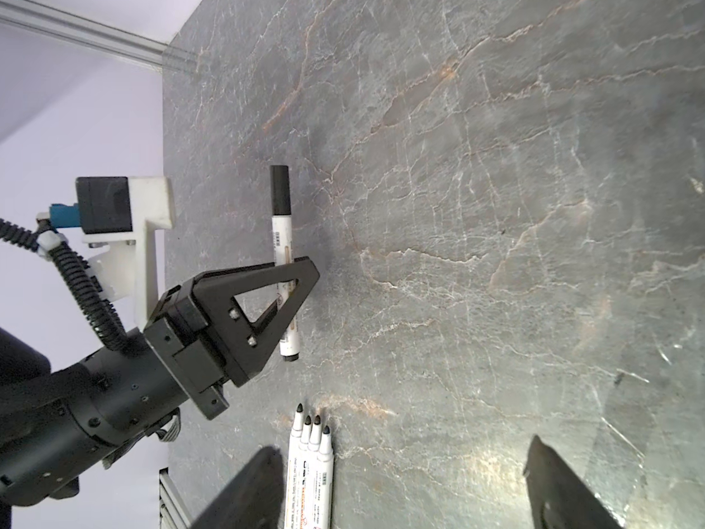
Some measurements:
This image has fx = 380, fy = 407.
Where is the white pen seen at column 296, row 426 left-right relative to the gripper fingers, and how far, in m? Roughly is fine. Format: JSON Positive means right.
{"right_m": -0.09}
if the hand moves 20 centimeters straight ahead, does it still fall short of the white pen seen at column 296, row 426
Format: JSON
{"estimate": false}
